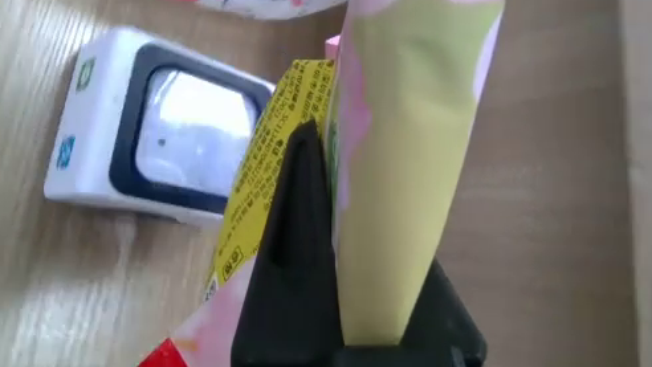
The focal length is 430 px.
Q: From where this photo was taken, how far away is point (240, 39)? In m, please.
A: 0.353
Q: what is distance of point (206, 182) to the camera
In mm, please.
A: 254
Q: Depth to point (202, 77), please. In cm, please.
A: 25.3
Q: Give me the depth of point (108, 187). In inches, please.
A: 8.5
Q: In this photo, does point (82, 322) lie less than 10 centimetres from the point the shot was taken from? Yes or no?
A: No
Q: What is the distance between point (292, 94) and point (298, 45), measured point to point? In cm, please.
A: 28.6
